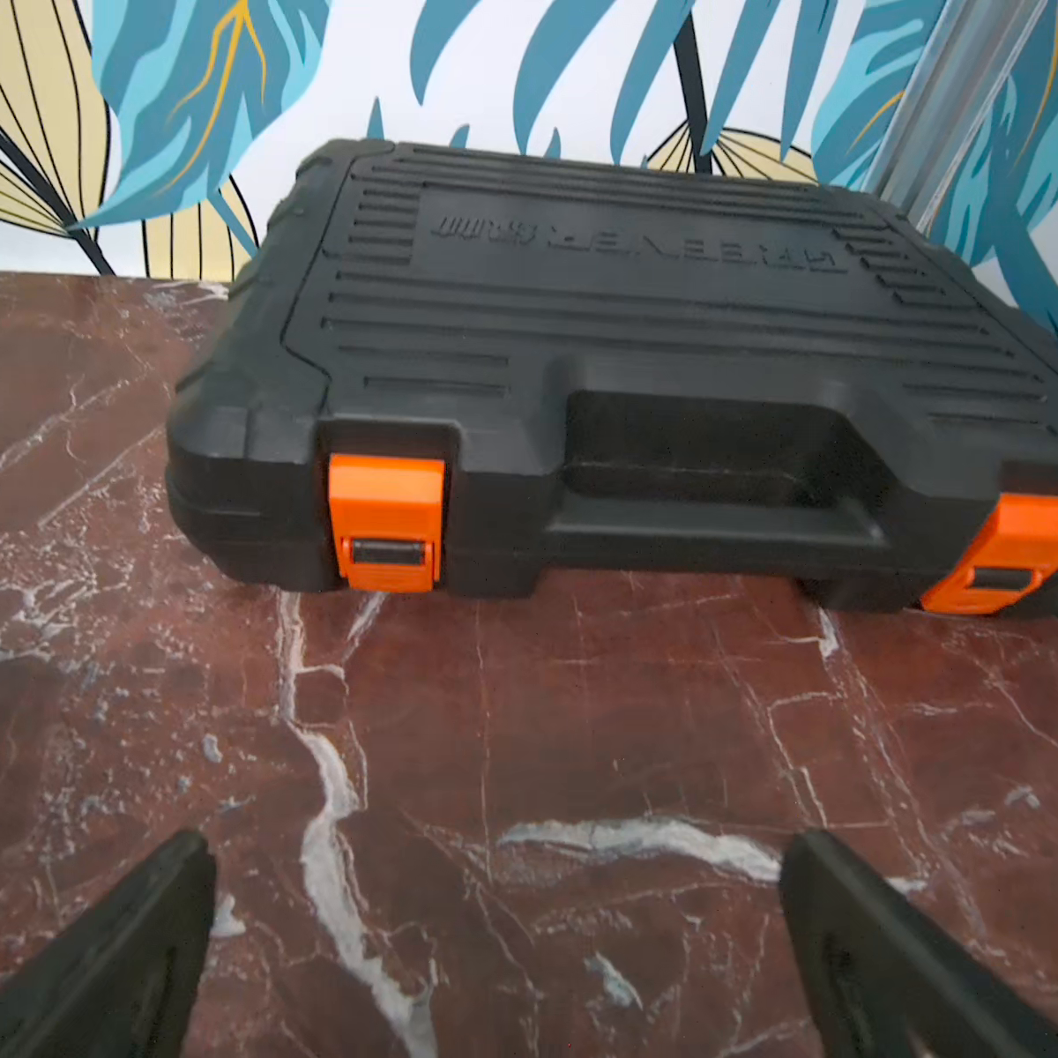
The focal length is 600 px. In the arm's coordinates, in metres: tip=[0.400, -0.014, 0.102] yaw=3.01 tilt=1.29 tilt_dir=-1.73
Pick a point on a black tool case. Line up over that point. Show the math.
Black tool case: pixel (702, 372)
Going straight down, the gripper lands at: (469, 993)
Error right in the image ≈ 0.075 m
Error up in the image ≈ 0.161 m
Image right, in the arm's axes = (cos(yaw), sin(yaw)) = (cos(3.01), sin(3.01)) = (-0.991, 0.131)
Image up, in the arm's axes = (-sin(yaw), cos(yaw)) = (-0.131, -0.991)
Move = error right · image right + error up · image up = 0.075 · (-0.991, 0.131) + 0.161 · (-0.131, -0.991) = (-0.095, -0.150) m
New position = tip + move = (0.400, -0.014) + (-0.095, -0.150) = (0.305, -0.164) m
Distance to move = √((-0.095)² + (-0.150)²) = 0.178 m
Already lined up (within 0.02 m)? 0.178 ≥ 0.02, so no
